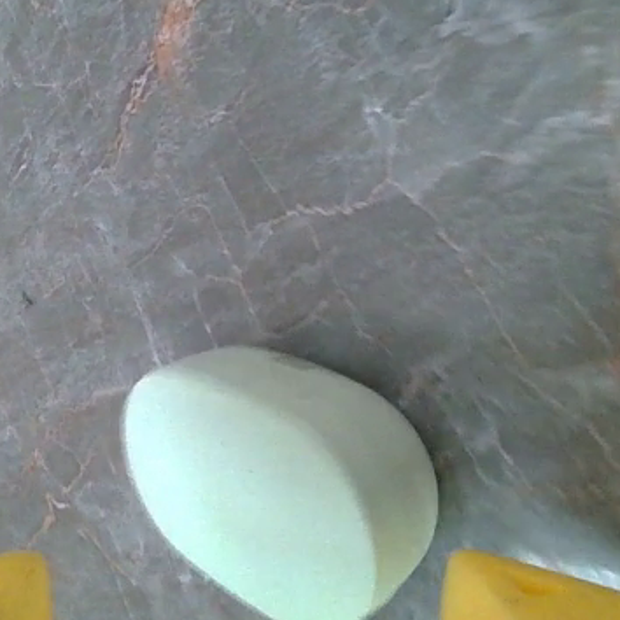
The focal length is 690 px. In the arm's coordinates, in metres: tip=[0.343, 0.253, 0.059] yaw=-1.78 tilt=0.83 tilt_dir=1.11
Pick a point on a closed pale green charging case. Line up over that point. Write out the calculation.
Closed pale green charging case: at (281, 493)
Going straight down, the gripper lands at: (316, 544)
Offset right in the image ≈ -0.006 m
Offset up in the image ≈ 0.006 m
Image right, in the arm's axes = (cos(yaw), sin(yaw)) = (cos(-1.78), sin(-1.78)) = (-0.208, -0.978)
Image up, in the arm's axes = (-sin(yaw), cos(yaw)) = (0.978, -0.208)
Move = offset right × image right + offset up × image up = -0.006 × (-0.208, -0.978) + 0.006 × (0.978, -0.208) = (0.007, 0.005) m
Goal = tip + move = (0.343, 0.253) + (0.007, 0.005) = (0.350, 0.258) m
Length of the move = √(0.007² + 0.005²) = 0.009 m
Already lined up (within 0.02 m)? 0.009 < 0.02, so yes
